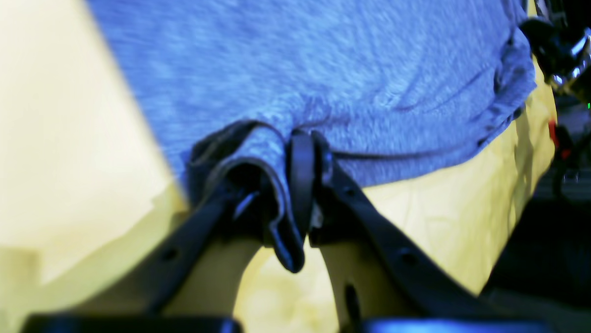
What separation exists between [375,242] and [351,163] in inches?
4.73

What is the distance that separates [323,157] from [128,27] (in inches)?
4.21

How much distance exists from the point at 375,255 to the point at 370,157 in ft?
0.444

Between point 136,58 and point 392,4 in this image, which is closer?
point 136,58

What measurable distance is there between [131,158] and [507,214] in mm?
481

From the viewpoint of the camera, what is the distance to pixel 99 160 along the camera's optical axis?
11.7 cm

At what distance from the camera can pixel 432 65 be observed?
253 mm

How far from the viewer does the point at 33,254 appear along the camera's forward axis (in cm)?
10.3

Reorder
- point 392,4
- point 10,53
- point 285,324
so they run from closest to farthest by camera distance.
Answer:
point 10,53, point 285,324, point 392,4

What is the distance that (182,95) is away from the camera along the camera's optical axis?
133 mm

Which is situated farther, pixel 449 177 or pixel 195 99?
pixel 449 177

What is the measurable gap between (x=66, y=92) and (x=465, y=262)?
39.1 cm

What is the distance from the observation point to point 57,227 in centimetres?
10.7

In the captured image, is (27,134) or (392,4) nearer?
(27,134)

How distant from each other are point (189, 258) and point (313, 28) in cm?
17.2

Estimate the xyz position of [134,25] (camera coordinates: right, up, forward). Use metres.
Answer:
(-0.074, 0.065, 0.122)

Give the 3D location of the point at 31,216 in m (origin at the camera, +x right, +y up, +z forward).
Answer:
(-0.104, -0.020, 0.103)

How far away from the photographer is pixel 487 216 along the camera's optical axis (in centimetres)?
34.9

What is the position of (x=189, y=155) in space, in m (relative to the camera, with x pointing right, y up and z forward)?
(-0.053, 0.006, 0.134)

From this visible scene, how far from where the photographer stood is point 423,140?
0.227m

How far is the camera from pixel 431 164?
0.248 metres

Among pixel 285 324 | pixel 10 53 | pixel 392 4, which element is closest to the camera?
pixel 10 53

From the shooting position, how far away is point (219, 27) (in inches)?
5.70
